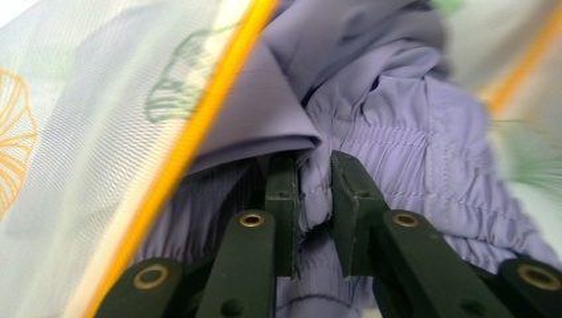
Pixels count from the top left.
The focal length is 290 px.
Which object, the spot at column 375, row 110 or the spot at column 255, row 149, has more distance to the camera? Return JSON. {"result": "spot at column 375, row 110"}
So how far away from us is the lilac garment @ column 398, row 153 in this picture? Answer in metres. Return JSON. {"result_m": 0.111}
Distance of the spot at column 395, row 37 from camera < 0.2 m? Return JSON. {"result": true}
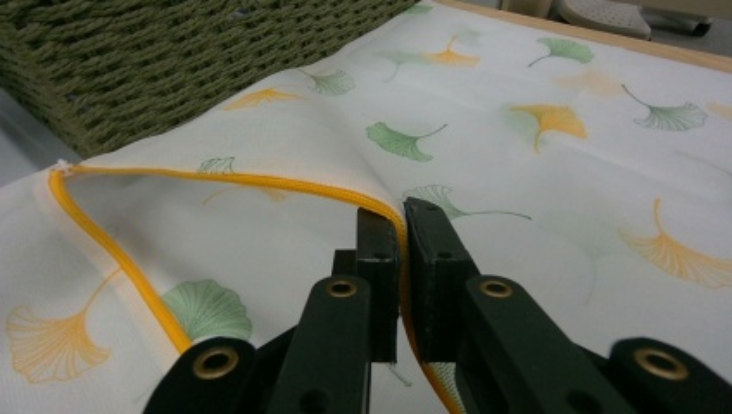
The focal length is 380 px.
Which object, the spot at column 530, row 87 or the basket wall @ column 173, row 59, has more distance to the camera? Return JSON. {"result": "spot at column 530, row 87"}
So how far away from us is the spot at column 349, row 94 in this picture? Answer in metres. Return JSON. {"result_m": 0.308}
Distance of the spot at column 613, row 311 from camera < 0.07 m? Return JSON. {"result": false}
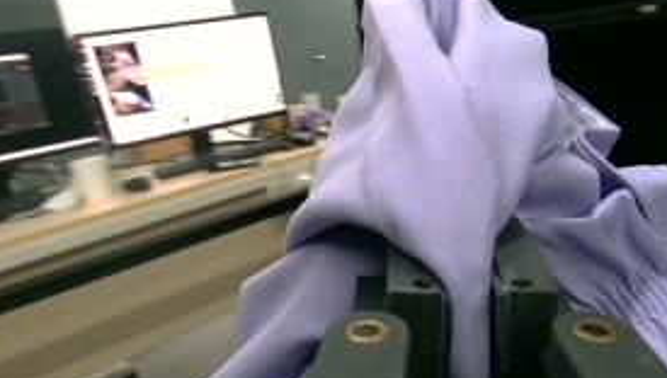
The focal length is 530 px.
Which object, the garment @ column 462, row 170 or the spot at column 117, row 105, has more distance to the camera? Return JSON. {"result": "spot at column 117, row 105"}
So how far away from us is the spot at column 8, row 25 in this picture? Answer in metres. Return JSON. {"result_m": 2.030}
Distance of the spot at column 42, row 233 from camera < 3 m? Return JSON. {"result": true}
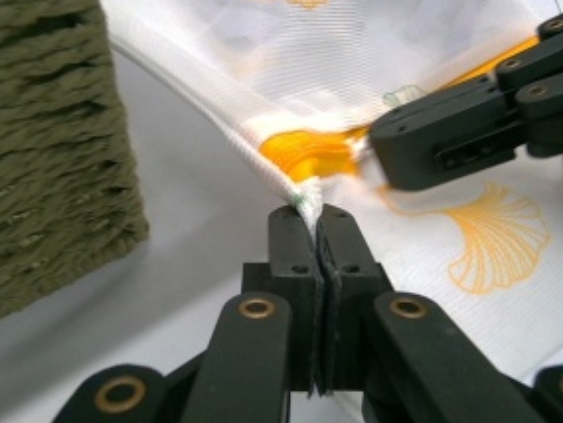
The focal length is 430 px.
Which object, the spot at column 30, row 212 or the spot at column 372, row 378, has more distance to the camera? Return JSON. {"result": "spot at column 30, row 212"}
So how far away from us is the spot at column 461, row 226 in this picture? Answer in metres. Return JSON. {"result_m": 0.164}
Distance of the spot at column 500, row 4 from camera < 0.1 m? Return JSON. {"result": false}
